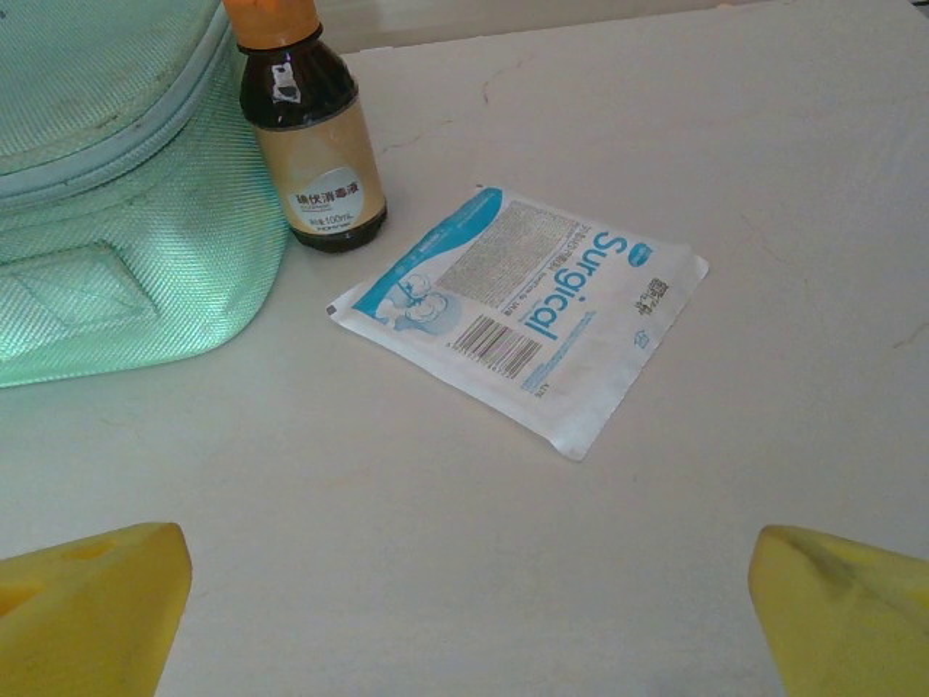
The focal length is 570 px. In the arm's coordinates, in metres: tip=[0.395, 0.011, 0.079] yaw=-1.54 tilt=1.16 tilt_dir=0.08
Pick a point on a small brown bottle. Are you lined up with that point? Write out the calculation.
Small brown bottle: at (308, 145)
Spot straight below the gripper: (496, 643)
Error right in the image ≈ -0.061 m
Error up in the image ≈ 0.154 m
Image right, in the arm's axes = (cos(yaw), sin(yaw)) = (cos(-1.54), sin(-1.54)) = (0.031, -1.000)
Image up, in the arm's axes = (-sin(yaw), cos(yaw)) = (1.000, 0.031)
Move = error right × image right + error up × image up = -0.061 × (0.031, -1.000) + 0.154 × (1.000, 0.031) = (0.152, 0.066) m
New position = tip + move = (0.395, 0.011) + (0.152, 0.066) = (0.547, 0.077) m
Length of the move = √(0.152² + 0.066²) = 0.166 m
Lined up (within 0.02 m)? 0.166 ≥ 0.02, so no
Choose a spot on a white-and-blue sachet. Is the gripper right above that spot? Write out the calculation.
White-and-blue sachet: at (523, 312)
Spot straight below the gripper: (496, 643)
Error right in the image ≈ 0.012 m
Error up in the image ≈ 0.107 m
Image right, in the arm's axes = (cos(yaw), sin(yaw)) = (cos(-1.54), sin(-1.54)) = (0.031, -1.000)
Image up, in the arm's axes = (-sin(yaw), cos(yaw)) = (1.000, 0.031)
Move = error right × image right + error up × image up = 0.012 × (0.031, -1.000) + 0.107 × (1.000, 0.031) = (0.107, -0.009) m
New position = tip + move = (0.395, 0.011) + (0.107, -0.009) = (0.502, 0.002) m
Length of the move = √(0.107² + (-0.009)²) = 0.107 m
Lined up (within 0.02 m)? 0.107 ≥ 0.02, so no
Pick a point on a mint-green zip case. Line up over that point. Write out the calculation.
Mint-green zip case: at (102, 189)
Spot straight below the gripper: (496, 643)
Error right in the image ≈ -0.108 m
Error up in the image ≈ 0.105 m
Image right, in the arm's axes = (cos(yaw), sin(yaw)) = (cos(-1.54), sin(-1.54)) = (0.031, -1.000)
Image up, in the arm's axes = (-sin(yaw), cos(yaw)) = (1.000, 0.031)
Move = error right × image right + error up × image up = -0.108 × (0.031, -1.000) + 0.105 × (1.000, 0.031) = (0.102, 0.111) m
New position = tip + move = (0.395, 0.011) + (0.102, 0.111) = (0.497, 0.122) m
Length of the move = √(0.102² + 0.111²) = 0.151 m
Lined up to begin with (within 0.02 m)? 0.151 ≥ 0.02, so no
